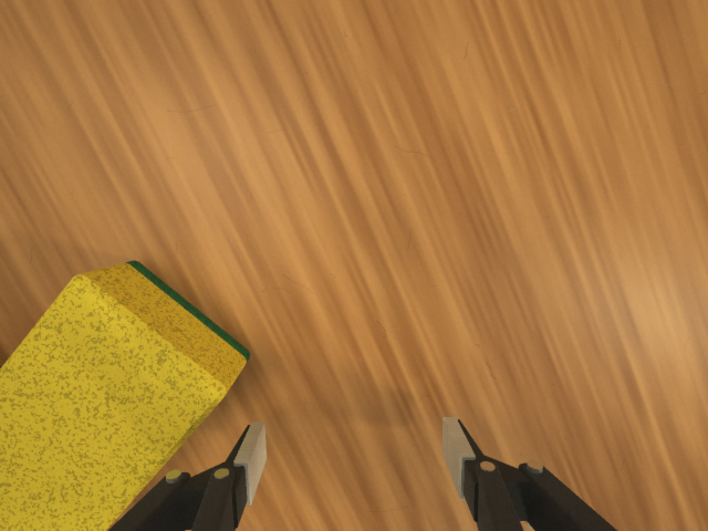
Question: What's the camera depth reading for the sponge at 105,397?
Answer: About 0.13 metres.

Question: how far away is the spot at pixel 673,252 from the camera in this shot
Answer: It's 0.17 metres away.

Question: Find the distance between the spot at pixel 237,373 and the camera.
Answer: Depth: 0.15 metres.

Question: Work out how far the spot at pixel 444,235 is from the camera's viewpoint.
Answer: Close to 0.16 metres.

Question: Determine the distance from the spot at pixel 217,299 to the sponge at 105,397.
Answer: The distance is about 0.05 metres.

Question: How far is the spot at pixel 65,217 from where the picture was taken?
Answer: 0.16 metres or so.

